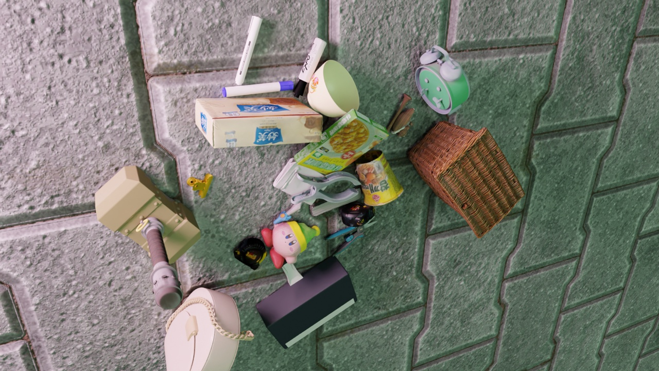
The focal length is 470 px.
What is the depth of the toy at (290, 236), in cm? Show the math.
Edges: (314, 225), (277, 268)
Real size across the view: about 13.3 cm
Size in pixels = sqrt((314 - 277)^2 + (268 - 225)^2) = 57 px
Distance = focal length * real size / size in pixels = 470 * 13.3 / 57 = 109.7 cm
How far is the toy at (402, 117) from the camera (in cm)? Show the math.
Edges: (410, 97), (392, 134)
Real size across the view: about 9.6 cm
Size in pixels = sqrt((410 - 392)^2 + (134 - 97)^2) = 41 px
Distance = focal length * real size / size in pixels = 470 * 9.6 / 41 = 110.0 cm
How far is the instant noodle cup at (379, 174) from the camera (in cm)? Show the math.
Edges: (362, 155), (389, 202)
Real size across the view: about 12.9 cm
Size in pixels = sqrt((389 - 362)^2 + (202 - 155)^2) = 54 px
Distance = focal length * real size / size in pixels = 470 * 12.9 / 54 = 112.3 cm
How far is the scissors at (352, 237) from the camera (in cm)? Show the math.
Edges: (332, 255), (377, 220)
Real size across the view: about 14.1 cm
Size in pixels = sqrt((377 - 332)^2 + (255 - 220)^2) = 57 px
Distance = focal length * real size / size in pixels = 470 * 14.1 / 57 = 116.3 cm
